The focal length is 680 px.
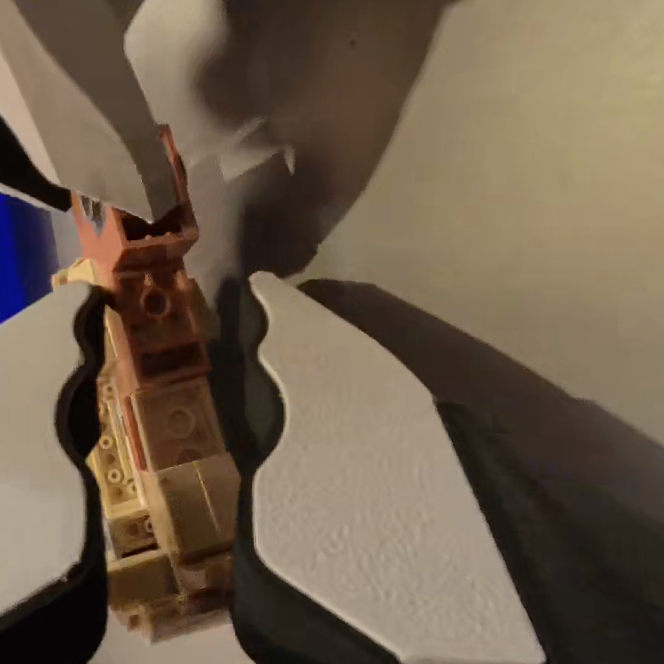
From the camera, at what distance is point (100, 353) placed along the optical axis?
0.391 ft

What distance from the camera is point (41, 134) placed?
9.8cm

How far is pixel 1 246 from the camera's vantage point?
20.5 centimetres

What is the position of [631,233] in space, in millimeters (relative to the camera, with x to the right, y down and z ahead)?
(43, -15, 120)

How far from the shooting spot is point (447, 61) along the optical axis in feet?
0.430

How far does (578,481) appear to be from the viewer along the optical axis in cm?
13.0

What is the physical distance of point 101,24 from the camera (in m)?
0.093

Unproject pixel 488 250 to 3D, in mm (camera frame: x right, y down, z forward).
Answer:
(25, -14, 132)

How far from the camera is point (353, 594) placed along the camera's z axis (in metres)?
0.071

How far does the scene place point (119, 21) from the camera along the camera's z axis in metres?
0.101

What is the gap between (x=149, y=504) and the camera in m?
0.132
